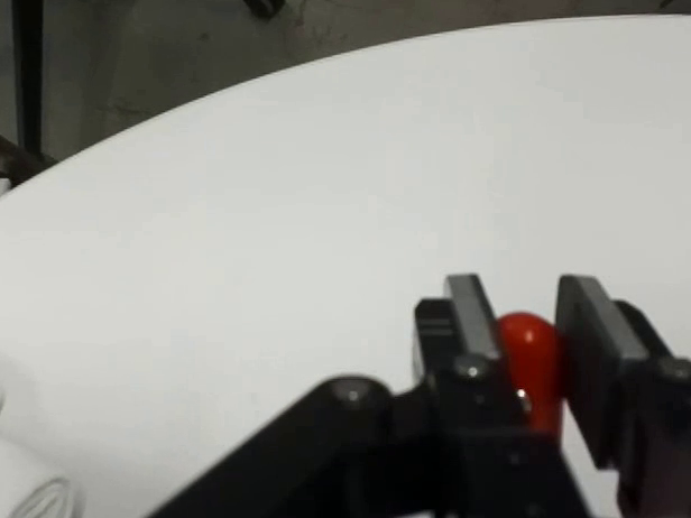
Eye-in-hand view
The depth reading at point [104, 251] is 0.338 metres.
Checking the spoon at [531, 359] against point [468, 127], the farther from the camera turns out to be point [468, 127].
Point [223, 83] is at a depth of 1.265 metres.
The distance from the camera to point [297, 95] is 0.347 metres.
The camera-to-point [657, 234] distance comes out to 0.307 metres.
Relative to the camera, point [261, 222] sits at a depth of 0.332 metres.
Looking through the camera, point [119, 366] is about 0.324 metres away.
